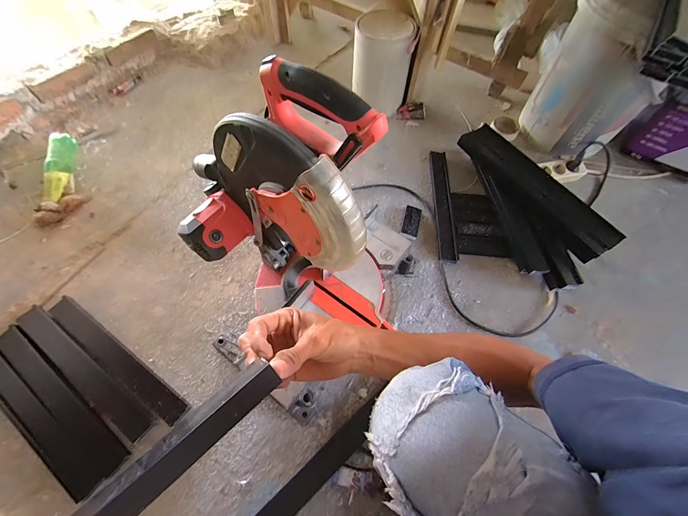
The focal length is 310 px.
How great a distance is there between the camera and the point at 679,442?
0.666ft

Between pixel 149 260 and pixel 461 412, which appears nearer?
pixel 461 412

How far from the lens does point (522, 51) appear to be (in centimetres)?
92.4

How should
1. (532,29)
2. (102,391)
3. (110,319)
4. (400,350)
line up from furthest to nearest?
(532,29), (110,319), (102,391), (400,350)

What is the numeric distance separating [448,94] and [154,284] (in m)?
1.104

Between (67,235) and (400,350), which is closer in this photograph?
(400,350)

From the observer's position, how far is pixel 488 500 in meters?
0.222

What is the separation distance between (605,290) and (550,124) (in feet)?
1.613

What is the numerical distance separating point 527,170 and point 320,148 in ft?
1.985

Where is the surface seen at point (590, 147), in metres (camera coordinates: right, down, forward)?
(0.695, -0.312, 0.867)

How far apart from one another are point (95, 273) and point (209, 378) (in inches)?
14.97

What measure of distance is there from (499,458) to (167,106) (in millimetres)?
1192

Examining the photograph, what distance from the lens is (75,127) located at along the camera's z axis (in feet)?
3.000

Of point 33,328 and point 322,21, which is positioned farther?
point 322,21

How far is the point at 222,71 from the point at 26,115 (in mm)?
569

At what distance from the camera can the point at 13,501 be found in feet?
1.718

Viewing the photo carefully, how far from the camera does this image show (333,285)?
2.145 ft

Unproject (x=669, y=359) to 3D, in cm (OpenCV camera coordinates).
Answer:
(72.0, 22.4, 68.0)

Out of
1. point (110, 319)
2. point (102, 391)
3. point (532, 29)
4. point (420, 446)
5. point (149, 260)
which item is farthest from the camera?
point (532, 29)

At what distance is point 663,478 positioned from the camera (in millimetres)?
197

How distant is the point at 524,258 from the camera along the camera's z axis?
2.462 feet

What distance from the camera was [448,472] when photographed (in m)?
0.220

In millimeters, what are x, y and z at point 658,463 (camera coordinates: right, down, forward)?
(215, 140, 210)
